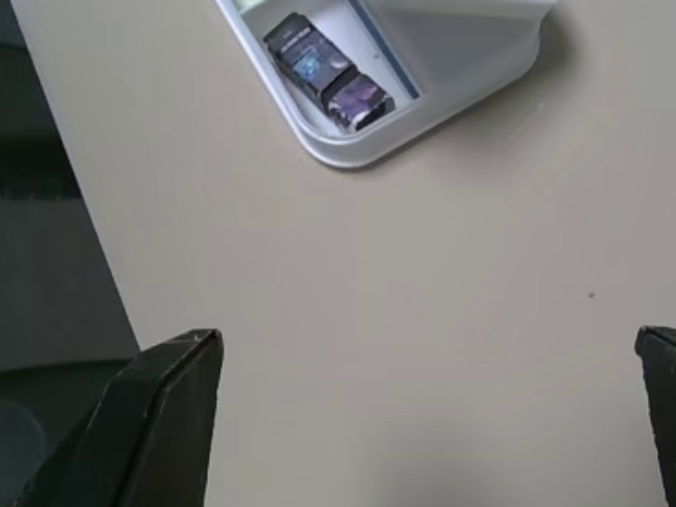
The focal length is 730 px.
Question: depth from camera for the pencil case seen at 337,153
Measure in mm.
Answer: Close to 236mm.

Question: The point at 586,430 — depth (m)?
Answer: Roughly 0.197m from the viewpoint.

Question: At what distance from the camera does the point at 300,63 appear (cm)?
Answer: Close to 24.7cm.

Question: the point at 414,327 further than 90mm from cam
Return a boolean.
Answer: True

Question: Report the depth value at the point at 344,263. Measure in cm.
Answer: I'd say 23.1cm.

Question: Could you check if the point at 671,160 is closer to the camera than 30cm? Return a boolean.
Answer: True

